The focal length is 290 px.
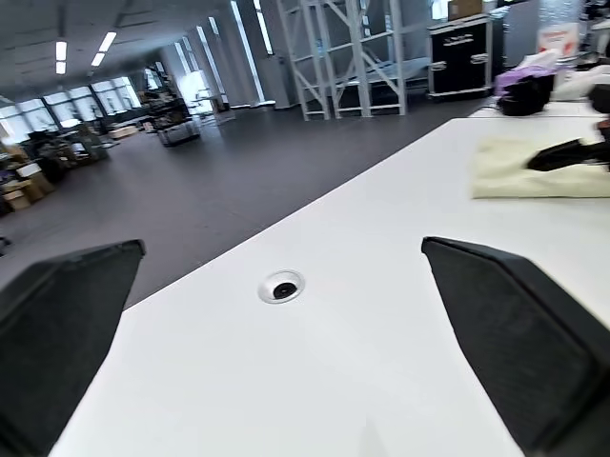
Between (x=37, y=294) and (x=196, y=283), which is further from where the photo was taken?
(x=196, y=283)

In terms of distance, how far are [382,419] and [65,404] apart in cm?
21.7

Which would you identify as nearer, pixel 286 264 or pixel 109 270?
pixel 109 270

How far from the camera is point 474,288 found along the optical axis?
0.071 m

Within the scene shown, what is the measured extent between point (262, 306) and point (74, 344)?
0.309 m

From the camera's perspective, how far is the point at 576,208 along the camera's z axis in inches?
15.44

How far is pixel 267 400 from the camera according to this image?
0.256 metres

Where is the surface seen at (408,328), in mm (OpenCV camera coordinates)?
(102, 87, 289)

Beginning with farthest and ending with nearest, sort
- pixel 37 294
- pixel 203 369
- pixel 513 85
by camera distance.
pixel 513 85, pixel 203 369, pixel 37 294

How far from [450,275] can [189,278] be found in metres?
0.447

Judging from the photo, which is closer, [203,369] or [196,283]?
[203,369]

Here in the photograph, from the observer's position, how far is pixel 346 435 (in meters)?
0.216

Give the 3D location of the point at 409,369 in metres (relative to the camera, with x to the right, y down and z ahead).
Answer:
(0.089, 0.111, 0.249)

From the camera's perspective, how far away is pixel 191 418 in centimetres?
25.6

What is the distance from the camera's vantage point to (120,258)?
0.085 m

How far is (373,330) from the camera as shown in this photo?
296mm

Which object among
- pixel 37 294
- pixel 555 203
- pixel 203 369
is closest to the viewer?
pixel 37 294

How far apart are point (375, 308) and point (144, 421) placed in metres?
0.248

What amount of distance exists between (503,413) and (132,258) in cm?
10.6

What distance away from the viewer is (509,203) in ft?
1.457

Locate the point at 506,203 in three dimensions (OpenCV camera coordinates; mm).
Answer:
(310, -60, 447)

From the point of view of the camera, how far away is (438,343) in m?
0.266

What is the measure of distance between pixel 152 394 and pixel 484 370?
317 mm
